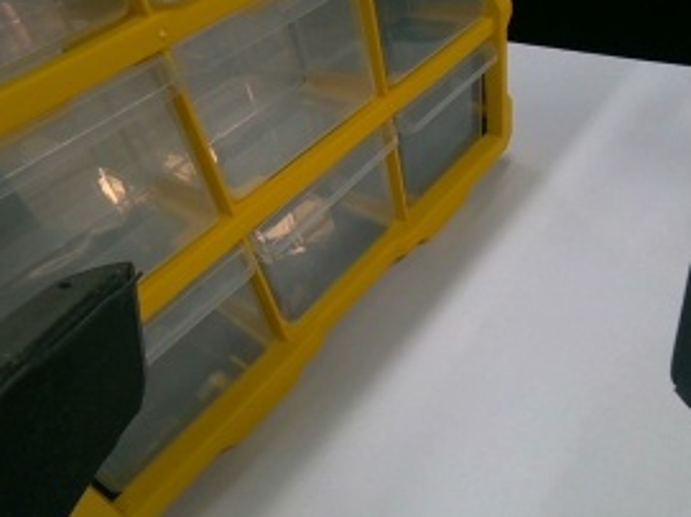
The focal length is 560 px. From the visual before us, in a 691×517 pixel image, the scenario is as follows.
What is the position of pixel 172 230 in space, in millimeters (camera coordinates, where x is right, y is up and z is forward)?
(-75, 12, 241)

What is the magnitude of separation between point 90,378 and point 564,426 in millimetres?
264

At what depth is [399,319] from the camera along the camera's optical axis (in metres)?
0.35

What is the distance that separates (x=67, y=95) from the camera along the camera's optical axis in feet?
0.60

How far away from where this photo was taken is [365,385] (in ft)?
1.06

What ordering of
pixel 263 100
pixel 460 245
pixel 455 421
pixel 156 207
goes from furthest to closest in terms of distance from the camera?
pixel 460 245
pixel 455 421
pixel 263 100
pixel 156 207

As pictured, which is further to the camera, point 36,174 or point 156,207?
point 156,207

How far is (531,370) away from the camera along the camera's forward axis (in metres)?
0.31

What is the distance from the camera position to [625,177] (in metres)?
0.41

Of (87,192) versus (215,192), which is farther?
(215,192)

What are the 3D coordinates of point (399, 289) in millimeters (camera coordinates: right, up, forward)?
(36, -20, 373)

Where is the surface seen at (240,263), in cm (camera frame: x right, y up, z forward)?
(-5.0, -0.2, 26.9)

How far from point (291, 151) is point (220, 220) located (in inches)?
2.10

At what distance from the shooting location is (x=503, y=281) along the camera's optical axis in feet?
1.18

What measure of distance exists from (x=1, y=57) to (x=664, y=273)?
1.172 feet

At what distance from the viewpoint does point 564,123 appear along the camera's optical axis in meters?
0.48

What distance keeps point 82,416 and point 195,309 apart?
0.18 meters

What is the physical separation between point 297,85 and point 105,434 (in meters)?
0.22

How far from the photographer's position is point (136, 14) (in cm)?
19.7

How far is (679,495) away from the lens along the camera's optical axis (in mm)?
250

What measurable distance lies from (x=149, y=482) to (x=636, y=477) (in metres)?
0.23

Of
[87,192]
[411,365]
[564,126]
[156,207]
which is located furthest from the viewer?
[564,126]
